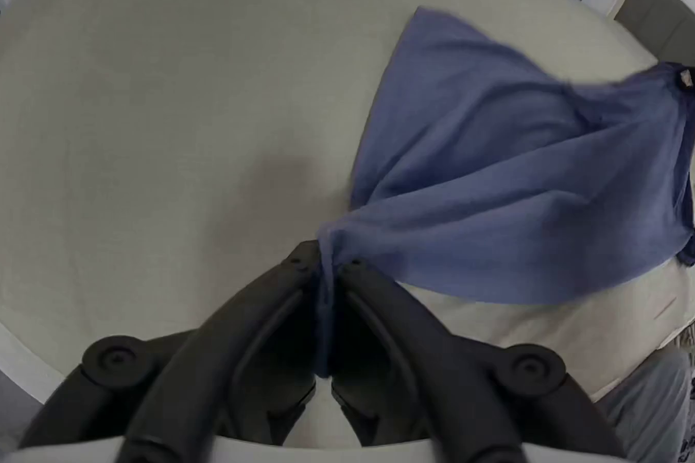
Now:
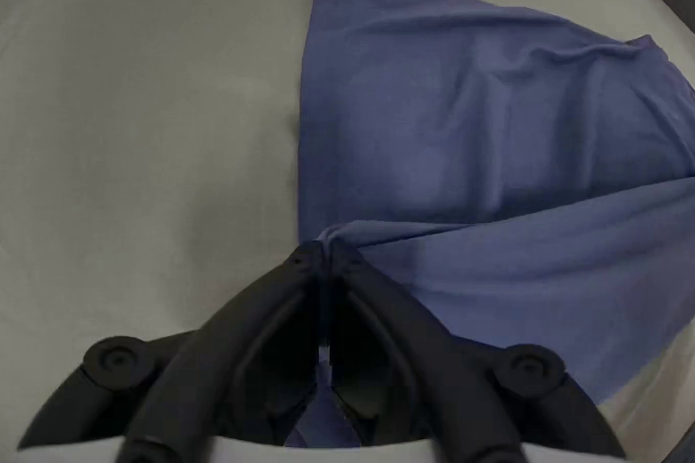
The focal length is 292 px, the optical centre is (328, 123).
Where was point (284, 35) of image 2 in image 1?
[323, 32]
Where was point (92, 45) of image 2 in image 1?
[201, 20]
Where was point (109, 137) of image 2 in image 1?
[228, 63]
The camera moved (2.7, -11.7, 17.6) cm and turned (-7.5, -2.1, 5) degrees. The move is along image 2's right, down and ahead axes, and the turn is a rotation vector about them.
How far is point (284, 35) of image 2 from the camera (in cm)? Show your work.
In image 1: (323, 32)
Lens distortion: small
With the camera's turn undone = (323, 32) rotated by (7.5, 2.1, -5) degrees = (324, -12)
Disparity in y = -12 - 35 = -47 px
Pixels from centre = -12 - 123 = -135 px
Depth = (focal length * move down - pixels from centre * move ahead) / disparity = (292 * (-11.7) - (-135) * 17.6) / (-47) = (-3416.4 - (-2376)) / (-47) = -1040.4 / (-47) = 22.1 cm
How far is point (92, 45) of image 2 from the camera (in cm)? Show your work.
In image 1: (201, 20)
Lens distortion: too large to triangulate
Depth: about 20.8 cm
